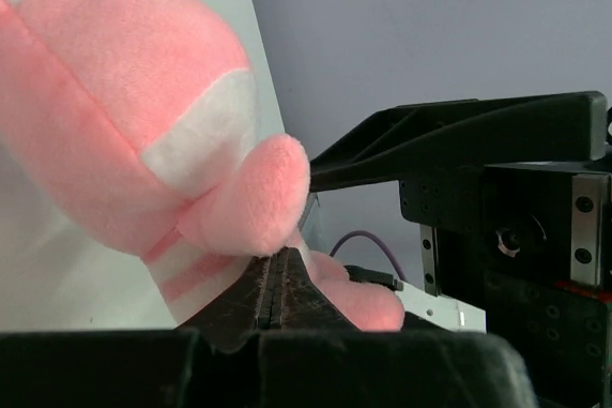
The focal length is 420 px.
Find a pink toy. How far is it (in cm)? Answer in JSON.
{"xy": [116, 86], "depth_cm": 11.5}
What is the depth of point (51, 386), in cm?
3.1
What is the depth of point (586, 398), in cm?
15.8
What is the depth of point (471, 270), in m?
0.213
